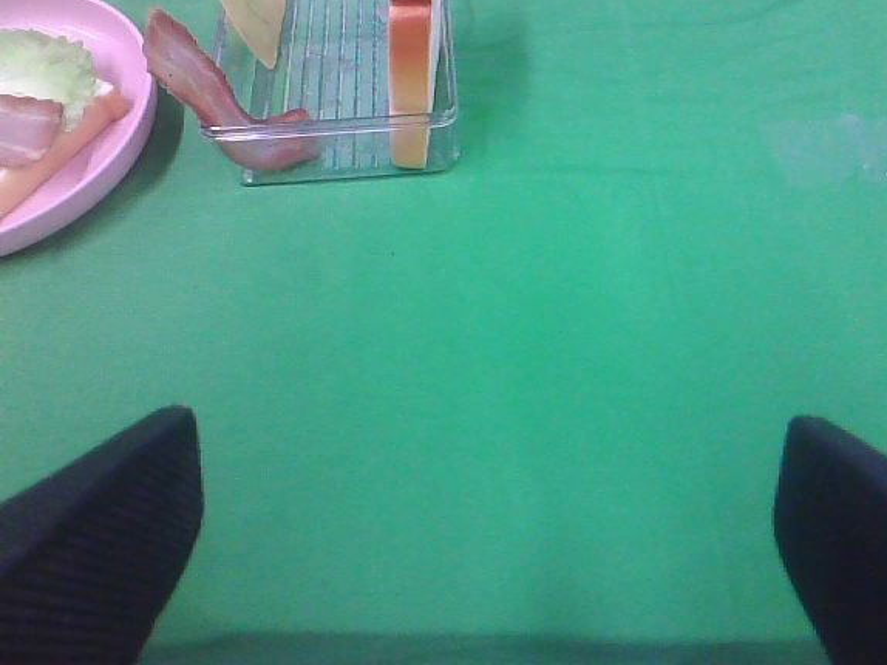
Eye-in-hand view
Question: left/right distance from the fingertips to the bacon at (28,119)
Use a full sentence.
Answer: The side offset from the fingertips to the bacon at (28,119) works out to 24.8 cm to the left.

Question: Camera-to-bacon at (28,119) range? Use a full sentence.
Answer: The camera sees the bacon at (28,119) at a depth of 42.7 cm.

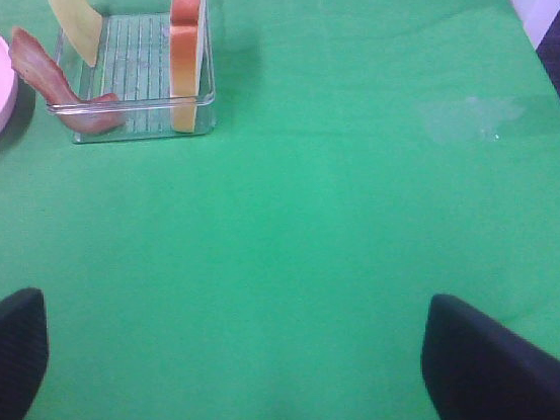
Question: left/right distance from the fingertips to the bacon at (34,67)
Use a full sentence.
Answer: The side offset from the fingertips to the bacon at (34,67) works out to 14.5 cm to the left.

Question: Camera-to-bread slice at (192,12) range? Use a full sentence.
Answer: The camera sees the bread slice at (192,12) at a depth of 35.0 cm.

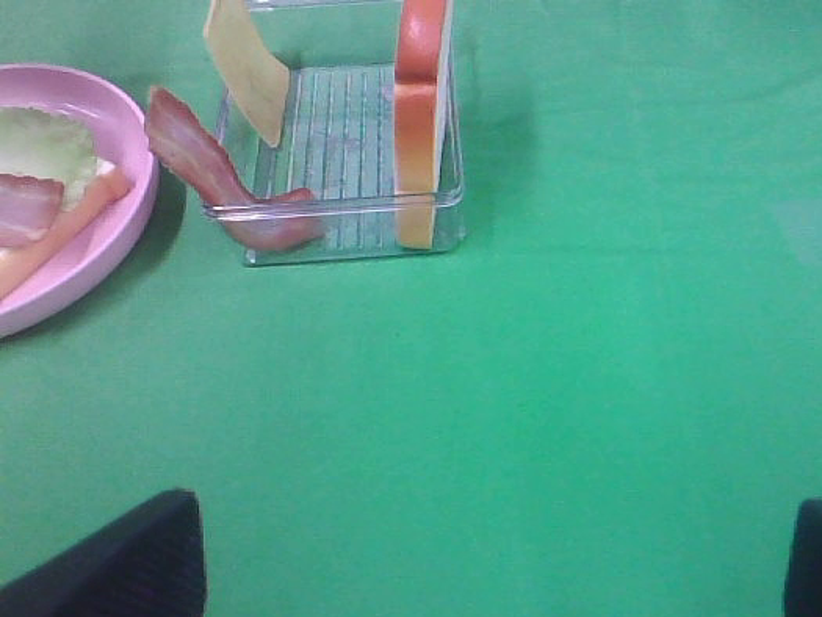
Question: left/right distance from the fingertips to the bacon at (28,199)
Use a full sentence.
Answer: The side offset from the fingertips to the bacon at (28,199) works out to 24.8 cm to the left.

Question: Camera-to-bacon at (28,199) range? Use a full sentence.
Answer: The camera sees the bacon at (28,199) at a depth of 42.7 cm.

